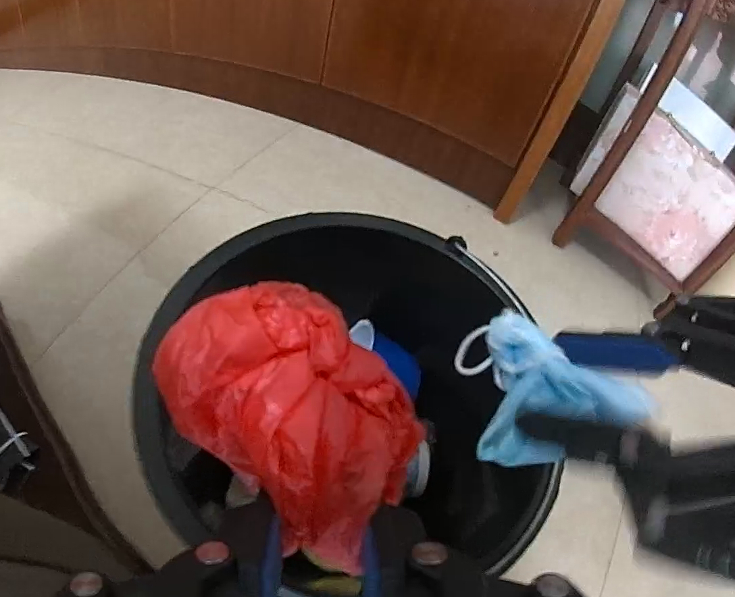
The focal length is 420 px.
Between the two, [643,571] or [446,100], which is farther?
[446,100]

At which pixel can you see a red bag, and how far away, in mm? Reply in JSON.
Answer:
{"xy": [290, 402], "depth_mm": 93}

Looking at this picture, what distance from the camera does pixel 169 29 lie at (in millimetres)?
706

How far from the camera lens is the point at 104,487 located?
330 mm

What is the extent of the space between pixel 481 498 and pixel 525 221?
643 mm

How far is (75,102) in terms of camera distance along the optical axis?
2.563ft

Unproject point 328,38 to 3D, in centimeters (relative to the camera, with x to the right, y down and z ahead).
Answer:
(-5.2, -47.0, 63.1)

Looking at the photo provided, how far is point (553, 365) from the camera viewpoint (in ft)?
0.50

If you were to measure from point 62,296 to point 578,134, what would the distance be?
1.16m

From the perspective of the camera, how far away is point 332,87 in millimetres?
706

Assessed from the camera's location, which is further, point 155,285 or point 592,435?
point 155,285

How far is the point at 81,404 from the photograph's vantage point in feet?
1.24

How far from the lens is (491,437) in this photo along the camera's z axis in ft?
0.51

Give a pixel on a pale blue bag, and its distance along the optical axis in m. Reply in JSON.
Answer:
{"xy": [541, 397], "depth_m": 0.151}

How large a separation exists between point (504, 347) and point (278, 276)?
0.17 meters

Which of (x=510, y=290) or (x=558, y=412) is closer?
(x=558, y=412)

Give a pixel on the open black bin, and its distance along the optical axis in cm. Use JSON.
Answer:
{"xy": [432, 288], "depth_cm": 30.2}

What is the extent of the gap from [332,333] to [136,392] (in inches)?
5.09

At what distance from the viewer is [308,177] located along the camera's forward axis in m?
0.69

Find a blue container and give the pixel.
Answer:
(398, 358)

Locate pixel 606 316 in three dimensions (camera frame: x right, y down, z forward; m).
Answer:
(0.438, 0.014, 0.667)
